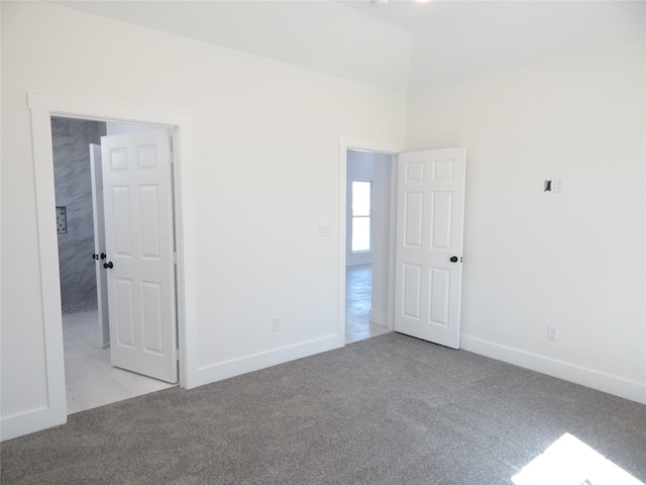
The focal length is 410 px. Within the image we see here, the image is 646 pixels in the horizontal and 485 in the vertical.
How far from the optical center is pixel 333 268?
4172mm

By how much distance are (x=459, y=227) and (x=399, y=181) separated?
888mm

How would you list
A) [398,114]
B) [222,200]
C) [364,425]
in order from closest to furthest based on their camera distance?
1. [364,425]
2. [222,200]
3. [398,114]

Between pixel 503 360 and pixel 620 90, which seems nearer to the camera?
pixel 620 90

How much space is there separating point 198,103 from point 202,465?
2.50 m

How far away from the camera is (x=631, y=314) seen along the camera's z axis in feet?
10.2

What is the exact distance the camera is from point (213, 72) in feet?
10.6

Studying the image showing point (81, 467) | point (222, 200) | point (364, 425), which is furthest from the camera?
point (222, 200)

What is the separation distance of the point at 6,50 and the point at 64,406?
2.24 m

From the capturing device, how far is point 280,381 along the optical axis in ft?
11.2

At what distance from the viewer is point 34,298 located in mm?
2586

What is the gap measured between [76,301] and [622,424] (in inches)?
258

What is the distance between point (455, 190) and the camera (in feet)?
13.4

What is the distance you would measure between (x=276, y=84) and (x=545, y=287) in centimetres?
296

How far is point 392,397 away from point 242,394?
1.15 m

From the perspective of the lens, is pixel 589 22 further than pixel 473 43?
No

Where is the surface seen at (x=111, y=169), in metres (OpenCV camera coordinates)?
(-1.83, -0.63, 3.55)

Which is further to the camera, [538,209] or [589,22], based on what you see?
[538,209]

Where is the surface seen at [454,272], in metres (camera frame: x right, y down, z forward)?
(1.33, 0.30, 4.15)

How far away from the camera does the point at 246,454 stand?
7.91ft

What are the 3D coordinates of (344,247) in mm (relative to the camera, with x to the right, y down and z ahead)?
(224, 47, 4246)

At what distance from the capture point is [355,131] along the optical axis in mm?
4215

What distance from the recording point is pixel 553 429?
8.84ft
